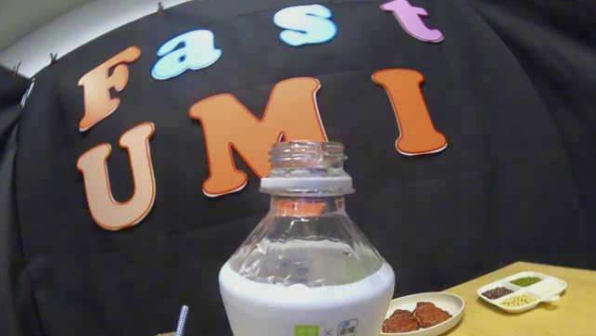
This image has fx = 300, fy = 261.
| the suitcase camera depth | Can't see any suitcase |
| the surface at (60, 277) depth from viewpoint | 0.626 metres |
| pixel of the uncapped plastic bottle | (304, 332) |
